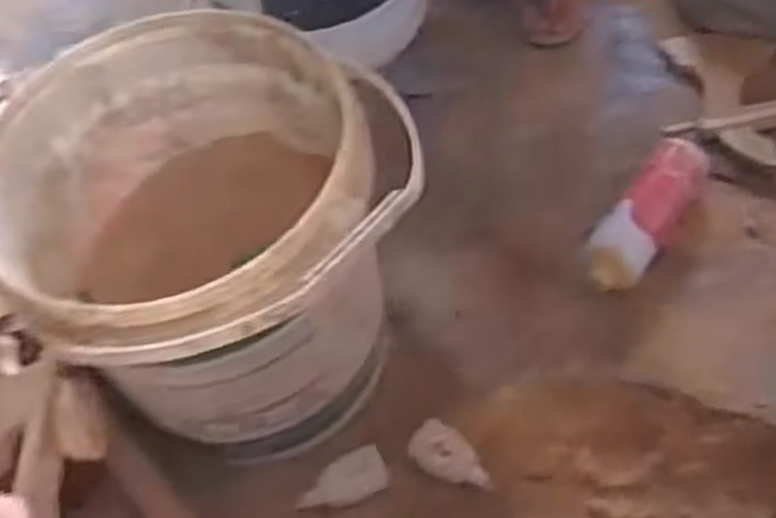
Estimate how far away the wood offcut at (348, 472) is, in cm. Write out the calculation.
Endpoints: (297, 508), (384, 460)
Actual size: about 9.3 cm
Size in the image = sqrt((384 - 297)^2 + (508 - 460)^2) = 99 px
Focal length: about 900 px
Depth = focal length * actual size / size in the image = 900 * 9.3 / 99 = 84.5 cm
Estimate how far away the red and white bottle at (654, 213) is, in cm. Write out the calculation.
Endpoints: (696, 142), (596, 283)
Actual size: about 19.0 cm
Size in the image = sqrt((696 - 596)^2 + (283 - 142)^2) = 173 px
Depth = focal length * actual size / size in the image = 900 * 19.0 / 173 = 98.8 cm
